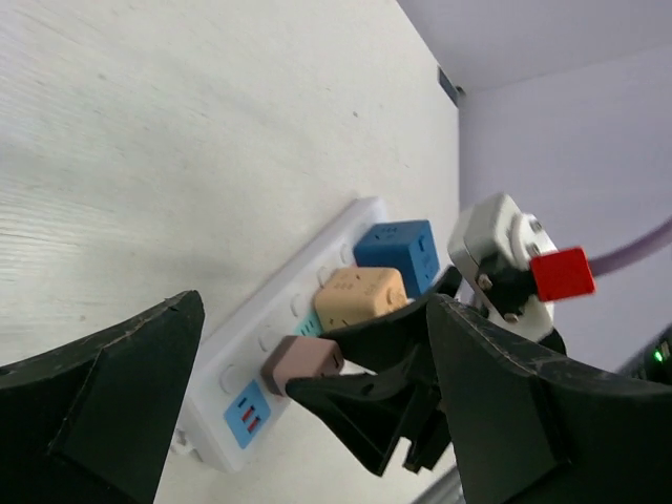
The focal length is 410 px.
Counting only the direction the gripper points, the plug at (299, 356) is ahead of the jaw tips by 4.6 cm.
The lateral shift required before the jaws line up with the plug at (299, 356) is 1.5 cm left.
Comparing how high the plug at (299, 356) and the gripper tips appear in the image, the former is lower.
